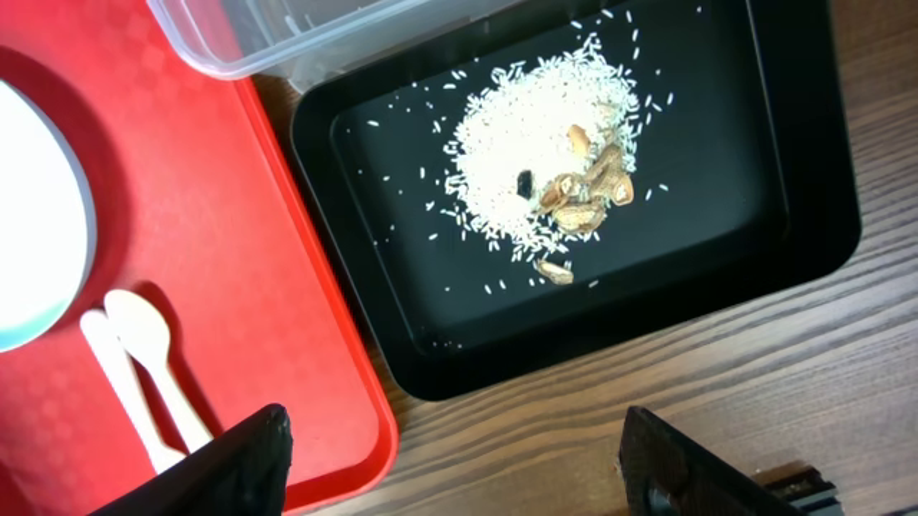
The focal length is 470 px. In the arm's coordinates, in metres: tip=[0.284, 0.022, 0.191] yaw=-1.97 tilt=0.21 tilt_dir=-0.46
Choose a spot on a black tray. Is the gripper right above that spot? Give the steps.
Black tray: pixel (750, 228)
Where the gripper would land: (451, 245)
Error right in the image ≈ 0.184 m
Error up in the image ≈ 0.012 m
Image right, in the arm's axes = (cos(yaw), sin(yaw)) = (cos(-1.97), sin(-1.97)) = (-0.389, -0.921)
Image up, in the arm's axes = (-sin(yaw), cos(yaw)) = (0.921, -0.389)
Move = error right * image right + error up * image up = 0.184 * (-0.389, -0.921) + 0.012 * (0.921, -0.389) = (-0.061, -0.174) m
New position = tip + move = (0.284, 0.022) + (-0.061, -0.174) = (0.223, -0.152) m
Length of the move = sqrt((-0.061)^2 + (-0.174)^2) = 0.184 m
Lined up (within 0.02 m)? 0.184 >= 0.02, so no
